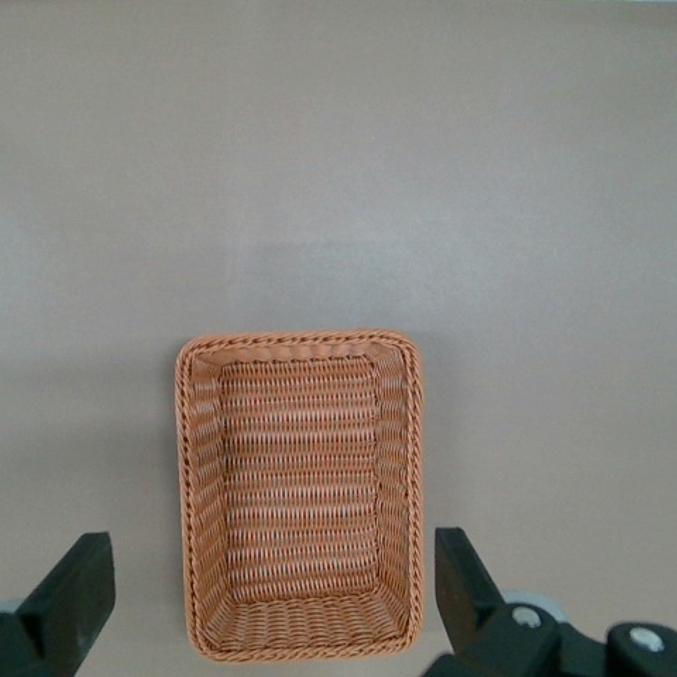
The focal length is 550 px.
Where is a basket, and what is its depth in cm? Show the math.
Location: (299, 423)
Opposite edges: (182, 499), (420, 492)
Size in the image = √((420 - 182)² + (499 - 492)²) = 238 px
Real size ≈ 24.0 cm
Depth = focal length × real size / size in the image = 550 × 24.0 / 238 = 55.5 cm
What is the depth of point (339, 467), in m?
0.607
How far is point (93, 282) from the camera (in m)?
0.593
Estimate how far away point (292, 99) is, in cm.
58.3
